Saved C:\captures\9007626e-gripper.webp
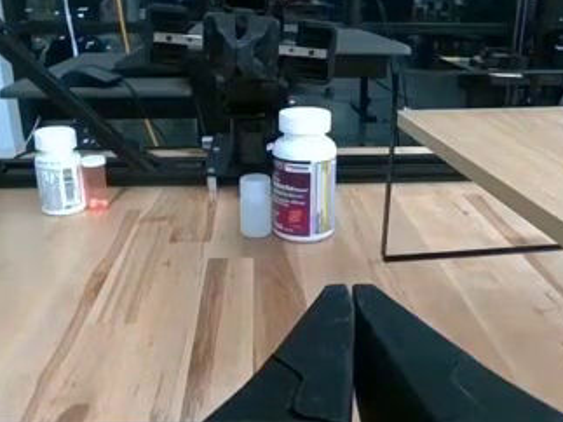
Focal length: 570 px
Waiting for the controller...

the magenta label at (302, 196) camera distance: 569 mm
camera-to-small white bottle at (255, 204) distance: 591 mm
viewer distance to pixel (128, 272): 527 mm
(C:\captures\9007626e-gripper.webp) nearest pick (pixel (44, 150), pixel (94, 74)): pixel (44, 150)
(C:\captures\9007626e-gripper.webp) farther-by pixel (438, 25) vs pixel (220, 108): 2671 mm
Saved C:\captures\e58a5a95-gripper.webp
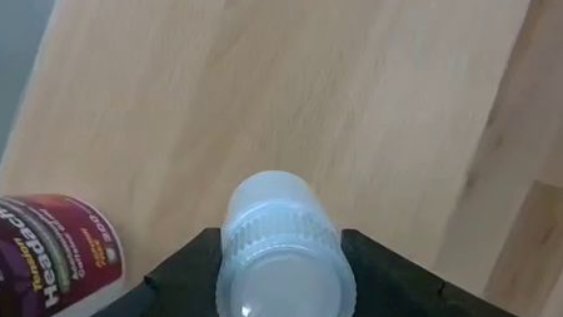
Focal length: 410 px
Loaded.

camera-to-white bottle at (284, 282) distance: 84 mm
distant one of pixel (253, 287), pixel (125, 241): pixel (125, 241)
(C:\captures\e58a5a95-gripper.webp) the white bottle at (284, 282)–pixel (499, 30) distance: 156 mm
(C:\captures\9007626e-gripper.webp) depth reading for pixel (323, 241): 590 mm
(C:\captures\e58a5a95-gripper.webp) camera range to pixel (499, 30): 181 mm
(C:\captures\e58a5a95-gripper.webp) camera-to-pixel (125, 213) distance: 178 mm
